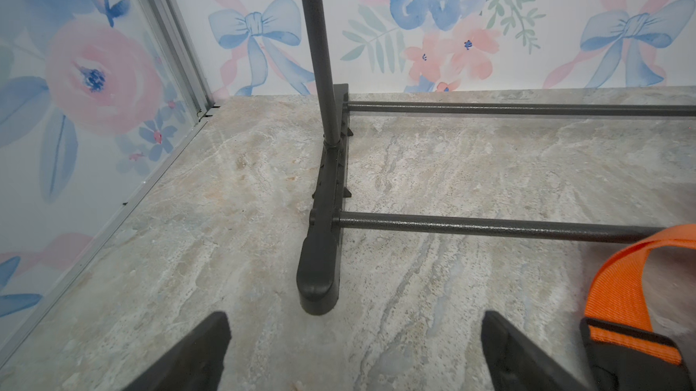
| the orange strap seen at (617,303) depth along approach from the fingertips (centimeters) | 6 |
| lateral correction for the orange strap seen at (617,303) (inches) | 7 right |
